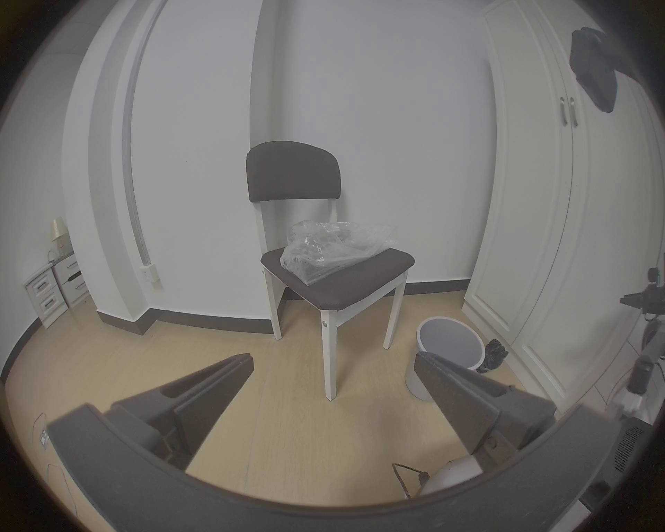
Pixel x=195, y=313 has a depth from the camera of 763 mm.
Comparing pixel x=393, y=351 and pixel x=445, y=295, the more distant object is pixel x=445, y=295.
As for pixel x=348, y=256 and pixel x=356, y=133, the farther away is pixel x=356, y=133.
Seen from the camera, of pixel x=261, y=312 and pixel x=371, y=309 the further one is pixel x=371, y=309.
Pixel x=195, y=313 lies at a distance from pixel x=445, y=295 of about 1513 mm.
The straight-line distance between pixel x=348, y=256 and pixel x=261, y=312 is 540 mm.
